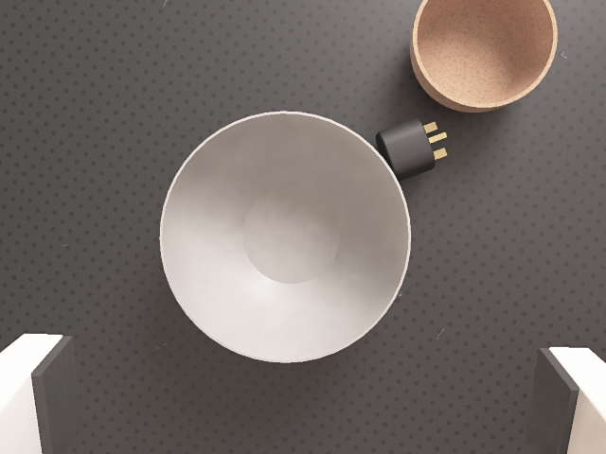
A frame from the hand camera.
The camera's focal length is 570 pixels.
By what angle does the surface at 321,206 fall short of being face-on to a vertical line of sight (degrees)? 0 deg
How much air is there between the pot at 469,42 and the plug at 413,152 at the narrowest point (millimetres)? 14 mm
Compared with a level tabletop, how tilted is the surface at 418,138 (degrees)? 1 deg
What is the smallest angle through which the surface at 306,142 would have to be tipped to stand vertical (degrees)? 34 deg
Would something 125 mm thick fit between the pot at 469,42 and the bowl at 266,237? no
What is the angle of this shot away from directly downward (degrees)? 2 deg
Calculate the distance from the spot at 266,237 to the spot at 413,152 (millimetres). 136 mm
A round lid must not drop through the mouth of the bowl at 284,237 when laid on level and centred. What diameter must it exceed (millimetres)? 169 mm
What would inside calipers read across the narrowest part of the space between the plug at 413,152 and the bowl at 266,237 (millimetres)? 14 mm
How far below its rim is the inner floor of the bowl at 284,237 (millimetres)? 75 mm
